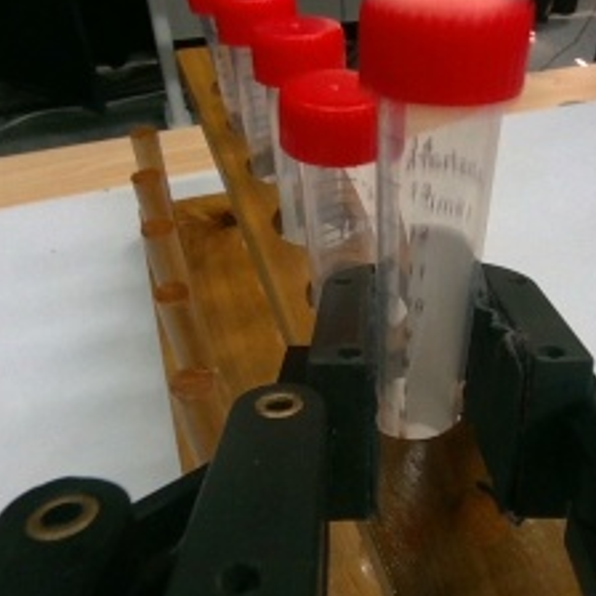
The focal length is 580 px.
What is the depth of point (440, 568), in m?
0.09
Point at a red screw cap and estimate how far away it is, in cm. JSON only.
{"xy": [443, 27], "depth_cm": 6.2}
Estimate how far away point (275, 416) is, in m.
0.07
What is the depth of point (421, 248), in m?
0.08
